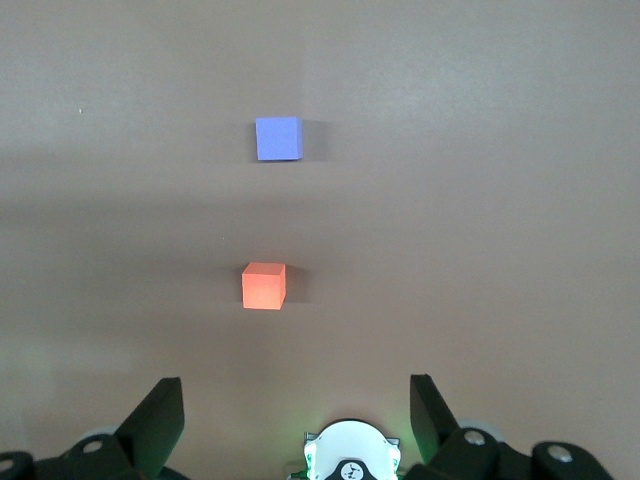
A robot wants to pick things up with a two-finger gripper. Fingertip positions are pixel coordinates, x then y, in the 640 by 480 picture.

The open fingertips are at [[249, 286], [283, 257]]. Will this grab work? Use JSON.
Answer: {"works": false, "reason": "finger_hits_object"}

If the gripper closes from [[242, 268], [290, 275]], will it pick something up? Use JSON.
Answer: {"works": true}

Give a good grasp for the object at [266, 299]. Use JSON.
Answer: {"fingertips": [[240, 282], [292, 282]]}

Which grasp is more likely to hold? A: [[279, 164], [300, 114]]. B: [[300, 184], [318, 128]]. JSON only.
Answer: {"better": "A", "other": "slips"}

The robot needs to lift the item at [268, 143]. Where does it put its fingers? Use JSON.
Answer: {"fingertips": [[255, 139], [308, 138]]}

